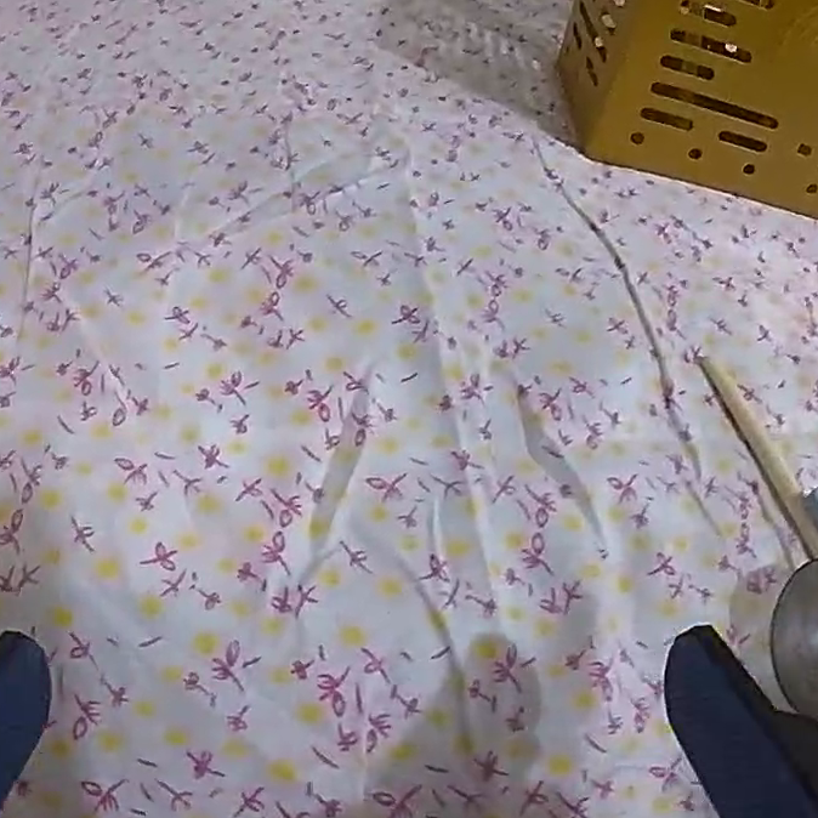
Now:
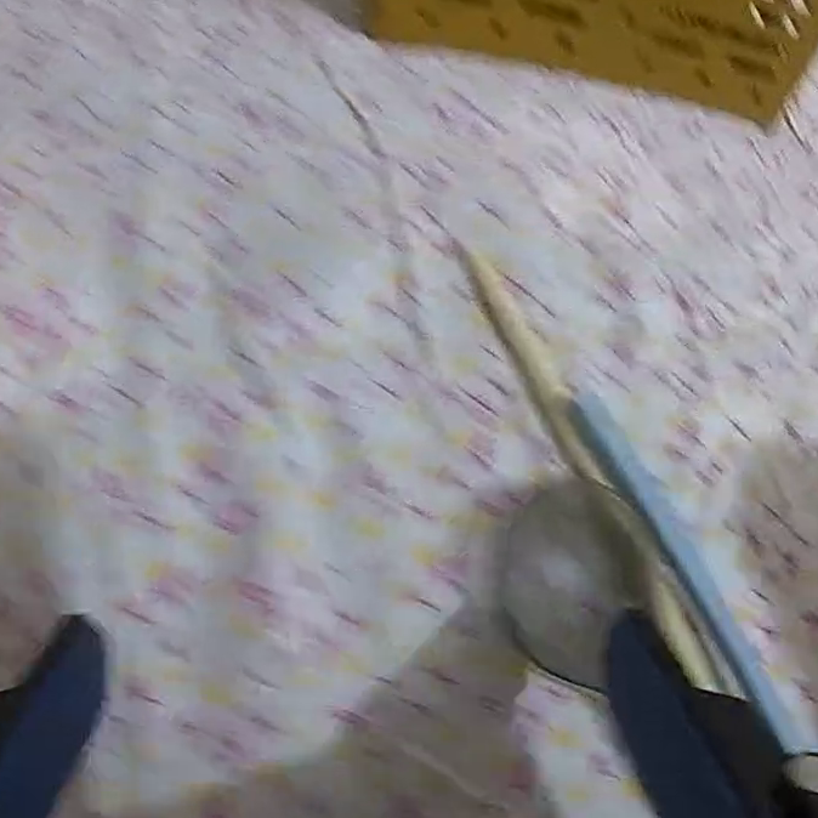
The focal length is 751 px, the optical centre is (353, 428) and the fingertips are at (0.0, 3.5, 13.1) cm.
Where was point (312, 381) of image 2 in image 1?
[608, 475]
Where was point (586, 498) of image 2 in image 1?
out of view
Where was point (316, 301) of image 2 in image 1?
[601, 402]
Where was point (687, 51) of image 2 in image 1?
out of view
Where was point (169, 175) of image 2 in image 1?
[443, 270]
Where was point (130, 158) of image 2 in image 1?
[399, 250]
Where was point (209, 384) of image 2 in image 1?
[519, 474]
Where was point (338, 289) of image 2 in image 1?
[615, 391]
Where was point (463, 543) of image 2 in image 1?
[736, 617]
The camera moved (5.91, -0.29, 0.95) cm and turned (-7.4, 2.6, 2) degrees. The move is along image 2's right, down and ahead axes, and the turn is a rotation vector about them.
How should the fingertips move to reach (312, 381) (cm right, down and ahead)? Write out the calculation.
In image 1: (608, 475)
Lens distortion: small
Corrected for the turn = (608, 475) rotated by (7.4, -2.6, -2) degrees = (571, 370)
Shift in x = 571 − 312 = 259 px
Pixels from centre = 571 − 353 = 218 px
Depth = (focal length × move right − pixels from centre × move ahead) / shift = (751 × 5.91 − 218 × 0.95) / 259 = (4438.41 − 207.1) / 259 = 4231.31 / 259 = 16.3 cm
Right of the camera = (x − centre x) × depth / focal length = (312 − 353) × 16.3 / 751 = -0.9 cm
Down from the camera = (y − centre y) × depth / focal length = (381 − 428) × 16.3 / 751 = -1.0 cm
From the fingertips = (right, down, depth) − fingertips = (-0.9, -1.0, 16.3) − (0.0, 3.5, 13.1) = (-0.9, -4.5, 3.2) cm
If I closed now, would that point be between the fingertips? no
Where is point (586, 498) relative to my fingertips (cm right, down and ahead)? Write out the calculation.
In image 1: out of view, so can't triangulate
Depth ≈ 15.5 cm
Right of the camera ≈ 5.0 cm
Down from the camera ≈ 1.5 cm
From the fingertips = (right, down, depth) − fingertips = (5.0, 1.5, 15.5) − (0.0, 3.5, 13.1) = (5.0, -2.0, 2.4) cm
If I closed now, would that point be between the fingertips? no
